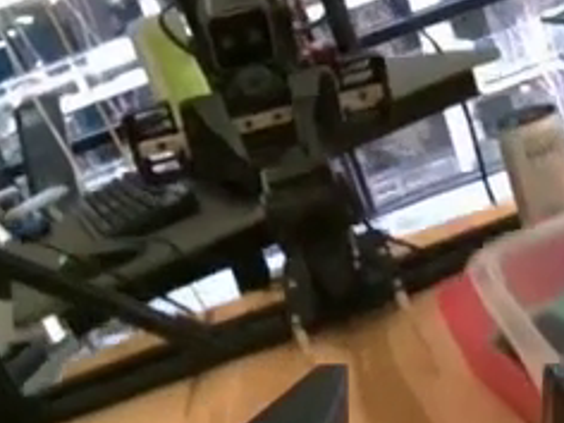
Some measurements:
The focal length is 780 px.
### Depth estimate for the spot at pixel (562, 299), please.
about 415 mm

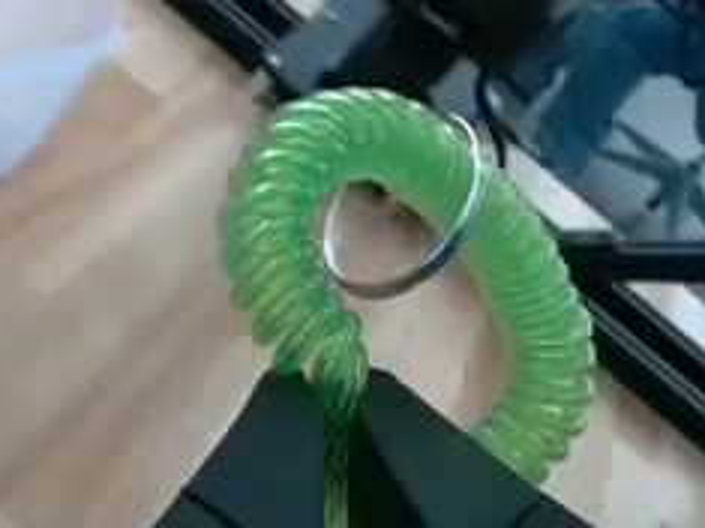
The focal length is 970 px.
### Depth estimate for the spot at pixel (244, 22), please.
about 604 mm

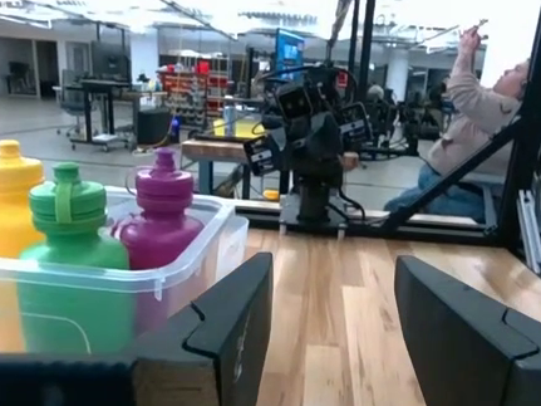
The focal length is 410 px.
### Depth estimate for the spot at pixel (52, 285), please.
about 256 mm

